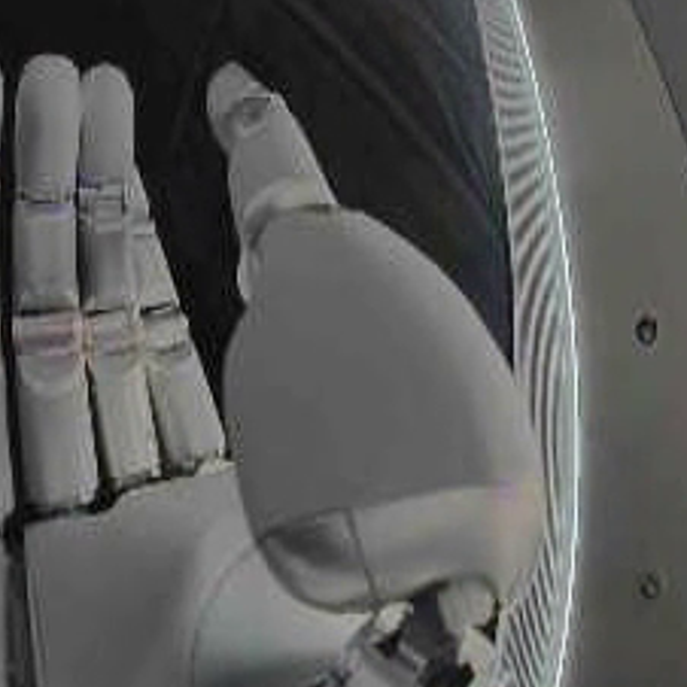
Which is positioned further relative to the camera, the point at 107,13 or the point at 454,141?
the point at 454,141

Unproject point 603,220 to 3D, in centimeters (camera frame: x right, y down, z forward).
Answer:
(103.5, -32.3, 145.7)

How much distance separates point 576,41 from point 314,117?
1.613m

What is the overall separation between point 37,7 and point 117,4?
5.51 inches

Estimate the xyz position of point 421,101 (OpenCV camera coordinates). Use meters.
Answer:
(0.253, -0.558, 1.139)

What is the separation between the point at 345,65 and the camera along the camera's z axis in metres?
0.907

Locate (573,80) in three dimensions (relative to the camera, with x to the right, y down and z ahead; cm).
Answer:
(110.3, -87.0, 160.7)

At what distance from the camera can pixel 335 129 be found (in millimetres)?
844

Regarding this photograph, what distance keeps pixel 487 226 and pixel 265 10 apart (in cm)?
89.0

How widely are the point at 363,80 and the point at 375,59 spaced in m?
0.110

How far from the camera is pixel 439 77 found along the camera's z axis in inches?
49.94

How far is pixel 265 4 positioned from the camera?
744 mm

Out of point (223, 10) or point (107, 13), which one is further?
point (223, 10)

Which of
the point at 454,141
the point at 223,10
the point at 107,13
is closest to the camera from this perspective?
the point at 107,13

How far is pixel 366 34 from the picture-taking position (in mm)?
998

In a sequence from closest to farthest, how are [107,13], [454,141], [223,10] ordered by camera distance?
[107,13] < [223,10] < [454,141]

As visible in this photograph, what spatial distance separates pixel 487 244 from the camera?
1.284 metres

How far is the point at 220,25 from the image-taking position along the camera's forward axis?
2.125 feet

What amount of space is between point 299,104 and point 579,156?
136.3cm

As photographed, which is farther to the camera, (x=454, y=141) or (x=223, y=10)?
(x=454, y=141)

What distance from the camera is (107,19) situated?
1.560 feet

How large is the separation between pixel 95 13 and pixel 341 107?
0.560 m

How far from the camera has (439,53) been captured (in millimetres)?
1317
